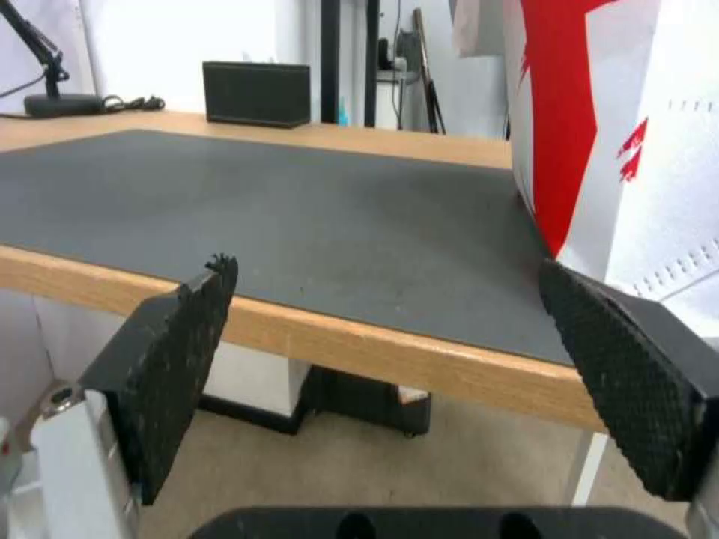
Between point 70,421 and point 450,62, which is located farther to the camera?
point 450,62

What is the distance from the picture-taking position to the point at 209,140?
0.65 meters

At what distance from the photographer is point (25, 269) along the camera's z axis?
0.30 metres

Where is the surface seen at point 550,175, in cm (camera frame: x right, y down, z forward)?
(12.5, -4.5, 23.6)

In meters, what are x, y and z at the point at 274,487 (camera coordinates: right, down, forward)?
(-0.244, 0.478, 1.043)

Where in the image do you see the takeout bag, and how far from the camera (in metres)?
[615, 135], 0.193 metres

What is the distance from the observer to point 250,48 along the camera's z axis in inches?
34.62

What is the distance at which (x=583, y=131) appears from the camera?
0.21m

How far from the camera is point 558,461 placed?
1138 mm

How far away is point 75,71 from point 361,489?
1165mm

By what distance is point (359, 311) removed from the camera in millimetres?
241

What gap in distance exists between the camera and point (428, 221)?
36.6cm

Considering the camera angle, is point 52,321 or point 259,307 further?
point 52,321

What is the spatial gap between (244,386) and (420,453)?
59.1 cm

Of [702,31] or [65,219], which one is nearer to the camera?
[702,31]

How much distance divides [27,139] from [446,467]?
1.15 meters

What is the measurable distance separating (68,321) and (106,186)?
3.778ft

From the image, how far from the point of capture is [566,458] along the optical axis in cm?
114.4
